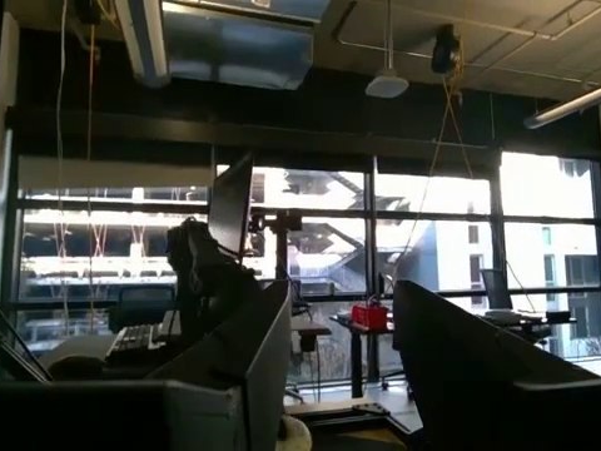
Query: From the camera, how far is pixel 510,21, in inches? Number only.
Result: 124.4
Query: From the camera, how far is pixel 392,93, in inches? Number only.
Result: 139.7
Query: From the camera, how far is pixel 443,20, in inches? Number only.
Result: 124.1
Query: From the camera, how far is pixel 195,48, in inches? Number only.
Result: 114.5
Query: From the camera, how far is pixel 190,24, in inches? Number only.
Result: 105.4
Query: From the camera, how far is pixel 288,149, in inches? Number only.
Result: 145.3
